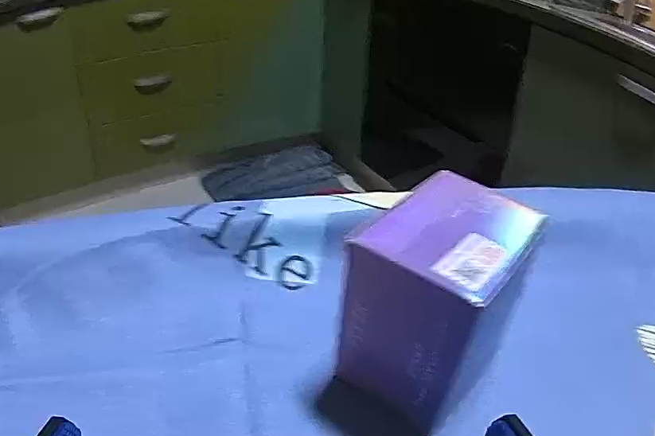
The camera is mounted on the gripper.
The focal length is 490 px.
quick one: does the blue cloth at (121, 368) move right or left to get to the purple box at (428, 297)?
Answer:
right
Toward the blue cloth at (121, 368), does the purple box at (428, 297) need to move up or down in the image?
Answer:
down
